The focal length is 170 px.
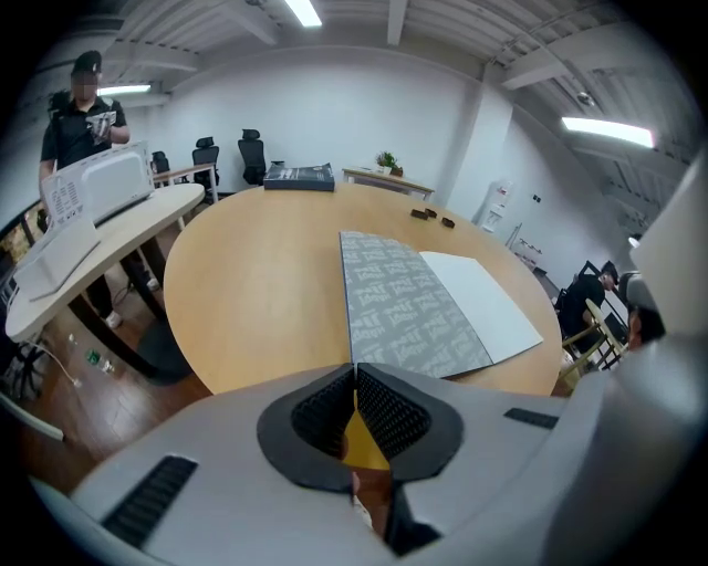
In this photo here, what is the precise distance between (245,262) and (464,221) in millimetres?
834

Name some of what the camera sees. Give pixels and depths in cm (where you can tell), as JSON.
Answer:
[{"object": "person", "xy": [84, 109]}, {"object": "book", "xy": [430, 304], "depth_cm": 18.5}]

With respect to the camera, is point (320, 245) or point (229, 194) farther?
point (229, 194)

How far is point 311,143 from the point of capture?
2.11 metres

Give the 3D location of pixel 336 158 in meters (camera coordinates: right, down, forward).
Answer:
(-0.302, -1.965, 2.252)

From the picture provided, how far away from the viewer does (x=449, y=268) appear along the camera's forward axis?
0.886ft

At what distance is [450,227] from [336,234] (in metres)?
0.42

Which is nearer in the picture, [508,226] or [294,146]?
[294,146]

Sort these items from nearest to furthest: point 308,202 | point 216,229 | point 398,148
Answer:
point 216,229
point 308,202
point 398,148

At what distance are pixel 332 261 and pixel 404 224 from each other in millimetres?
270

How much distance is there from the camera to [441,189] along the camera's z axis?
239.1 cm

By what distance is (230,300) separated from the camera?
0.505 ft

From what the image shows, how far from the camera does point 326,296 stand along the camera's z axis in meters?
0.18

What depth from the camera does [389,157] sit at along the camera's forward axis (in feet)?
6.12

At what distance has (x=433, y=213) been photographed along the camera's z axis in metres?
0.55

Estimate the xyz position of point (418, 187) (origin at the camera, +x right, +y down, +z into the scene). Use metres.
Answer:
(0.670, -1.035, 1.585)

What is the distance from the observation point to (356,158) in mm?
2232

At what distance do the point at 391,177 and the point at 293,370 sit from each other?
2.08m
